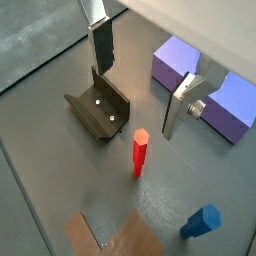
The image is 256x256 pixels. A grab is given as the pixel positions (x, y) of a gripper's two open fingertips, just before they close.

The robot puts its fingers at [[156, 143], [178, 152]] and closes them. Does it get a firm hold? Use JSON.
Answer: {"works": false, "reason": "misses"}

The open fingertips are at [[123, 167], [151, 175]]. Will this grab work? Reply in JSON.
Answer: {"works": false, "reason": "slips"}

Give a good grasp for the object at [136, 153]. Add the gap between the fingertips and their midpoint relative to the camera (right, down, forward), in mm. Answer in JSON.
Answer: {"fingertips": [[126, 147], [153, 153]], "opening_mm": 42, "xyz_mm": [23, 27, 248]}

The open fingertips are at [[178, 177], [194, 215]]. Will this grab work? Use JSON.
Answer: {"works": false, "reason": "finger_hits_object"}

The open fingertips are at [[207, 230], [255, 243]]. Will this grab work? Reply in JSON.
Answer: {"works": false, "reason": "finger_hits_object"}

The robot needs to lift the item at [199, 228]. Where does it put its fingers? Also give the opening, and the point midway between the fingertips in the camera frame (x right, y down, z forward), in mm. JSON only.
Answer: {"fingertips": [[191, 201], [210, 245]], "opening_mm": 43, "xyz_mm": [99, 94, 203]}

